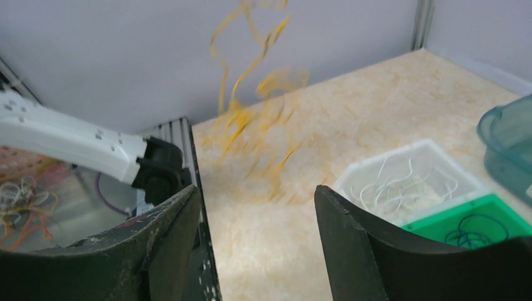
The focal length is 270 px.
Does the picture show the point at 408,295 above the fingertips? no
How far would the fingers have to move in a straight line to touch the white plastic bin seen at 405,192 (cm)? 39
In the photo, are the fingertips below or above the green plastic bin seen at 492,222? above
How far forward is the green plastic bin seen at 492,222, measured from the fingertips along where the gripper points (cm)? 7
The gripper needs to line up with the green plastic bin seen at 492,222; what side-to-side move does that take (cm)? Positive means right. 29
